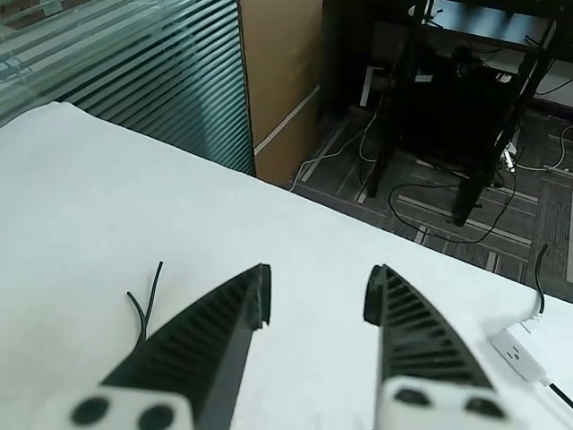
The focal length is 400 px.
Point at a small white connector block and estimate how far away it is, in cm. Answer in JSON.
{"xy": [514, 342], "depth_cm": 37.2}
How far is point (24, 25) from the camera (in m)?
0.63
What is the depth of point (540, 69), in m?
1.05
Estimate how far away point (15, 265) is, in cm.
45.5
